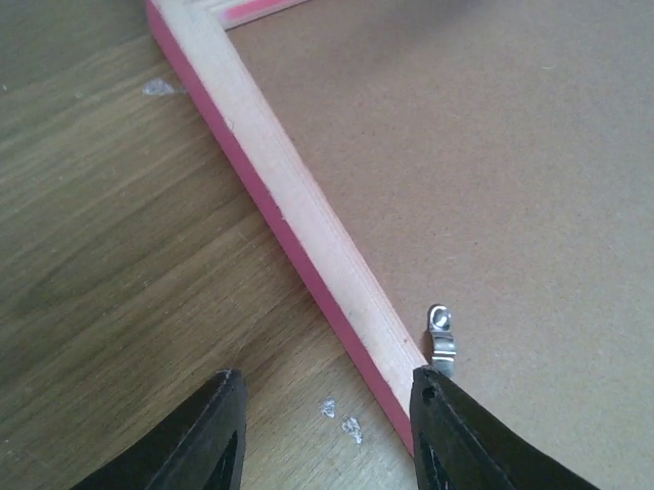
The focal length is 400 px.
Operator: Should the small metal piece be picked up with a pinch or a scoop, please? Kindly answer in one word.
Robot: Pinch
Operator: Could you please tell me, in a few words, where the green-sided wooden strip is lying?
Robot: Its side is pink, not green; it's on the brown board's edge.
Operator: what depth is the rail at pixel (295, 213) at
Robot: around 114 millimeters
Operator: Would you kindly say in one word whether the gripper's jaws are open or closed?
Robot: Open
